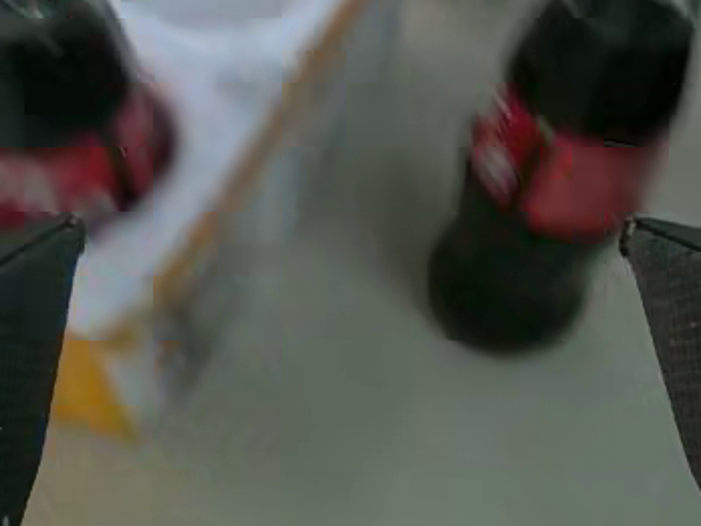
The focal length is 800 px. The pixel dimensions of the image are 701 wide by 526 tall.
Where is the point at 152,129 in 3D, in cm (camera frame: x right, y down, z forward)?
(-5.2, -3.5, 20.2)

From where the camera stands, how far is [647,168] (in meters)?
0.222

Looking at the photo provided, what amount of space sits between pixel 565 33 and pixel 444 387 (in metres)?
0.129

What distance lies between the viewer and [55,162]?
0.179 m

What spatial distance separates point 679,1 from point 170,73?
13.6 centimetres

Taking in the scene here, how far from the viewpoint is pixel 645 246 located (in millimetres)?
102

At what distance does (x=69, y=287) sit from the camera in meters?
0.096

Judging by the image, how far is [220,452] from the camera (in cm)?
25.8

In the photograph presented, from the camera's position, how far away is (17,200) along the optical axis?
18.3cm

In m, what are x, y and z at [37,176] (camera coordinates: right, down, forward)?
(-0.073, -0.020, 0.180)

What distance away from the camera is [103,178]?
18.8 centimetres

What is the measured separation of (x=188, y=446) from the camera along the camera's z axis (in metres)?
0.257

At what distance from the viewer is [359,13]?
0.867 ft

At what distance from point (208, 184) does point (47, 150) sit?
4.3 centimetres

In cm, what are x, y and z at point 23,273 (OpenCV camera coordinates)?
(-3.3, 0.1, 7.9)

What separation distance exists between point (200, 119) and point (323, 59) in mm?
52

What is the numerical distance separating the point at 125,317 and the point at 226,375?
0.326 feet

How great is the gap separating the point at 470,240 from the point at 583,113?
0.226 feet
